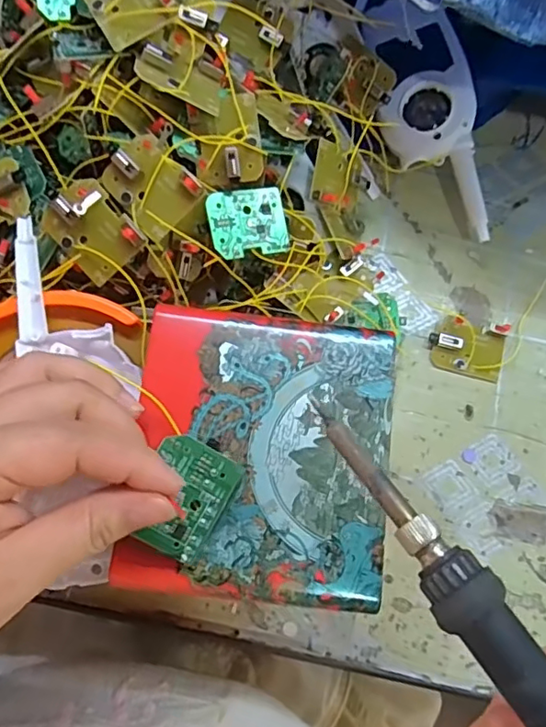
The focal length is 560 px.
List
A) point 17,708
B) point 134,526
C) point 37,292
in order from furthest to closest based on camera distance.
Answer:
1. point 17,708
2. point 37,292
3. point 134,526

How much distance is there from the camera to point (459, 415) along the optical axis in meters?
0.33

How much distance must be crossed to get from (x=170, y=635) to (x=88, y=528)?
0.23 meters

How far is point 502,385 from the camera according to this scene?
0.34 meters

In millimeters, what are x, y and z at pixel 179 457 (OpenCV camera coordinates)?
(-36, 37, 218)

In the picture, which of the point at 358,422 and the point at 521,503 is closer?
the point at 358,422

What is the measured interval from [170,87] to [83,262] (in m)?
0.09

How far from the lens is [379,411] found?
23.7 cm

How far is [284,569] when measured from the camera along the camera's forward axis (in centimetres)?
22.0

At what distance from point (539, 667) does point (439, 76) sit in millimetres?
317

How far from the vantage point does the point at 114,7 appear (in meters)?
0.26

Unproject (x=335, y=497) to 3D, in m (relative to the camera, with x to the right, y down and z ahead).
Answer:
(0.025, 0.054, 0.227)

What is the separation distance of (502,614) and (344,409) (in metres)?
0.10

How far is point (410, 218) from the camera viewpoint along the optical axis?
0.36 m

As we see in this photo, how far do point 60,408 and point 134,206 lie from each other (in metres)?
0.12

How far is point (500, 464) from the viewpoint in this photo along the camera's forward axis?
325 millimetres

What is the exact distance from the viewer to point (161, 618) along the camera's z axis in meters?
0.30

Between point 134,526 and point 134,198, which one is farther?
point 134,198

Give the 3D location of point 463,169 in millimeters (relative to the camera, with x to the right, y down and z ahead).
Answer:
(116, -118, 341)

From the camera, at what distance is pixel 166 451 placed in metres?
0.22

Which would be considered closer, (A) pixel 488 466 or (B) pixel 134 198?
(B) pixel 134 198

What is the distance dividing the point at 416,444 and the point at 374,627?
0.10 meters

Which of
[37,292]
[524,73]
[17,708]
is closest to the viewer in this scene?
[37,292]
